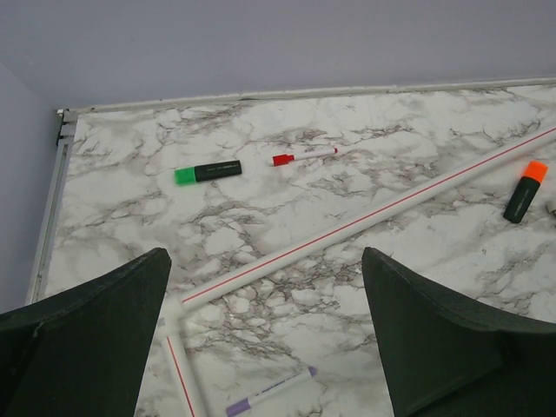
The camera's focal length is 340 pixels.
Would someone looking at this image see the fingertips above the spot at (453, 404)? yes
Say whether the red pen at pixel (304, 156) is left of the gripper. no
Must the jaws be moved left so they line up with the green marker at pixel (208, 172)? yes
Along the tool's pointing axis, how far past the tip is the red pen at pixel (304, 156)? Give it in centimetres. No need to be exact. around 34 cm
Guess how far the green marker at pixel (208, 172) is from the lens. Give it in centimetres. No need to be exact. around 54 cm
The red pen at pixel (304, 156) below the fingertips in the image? no
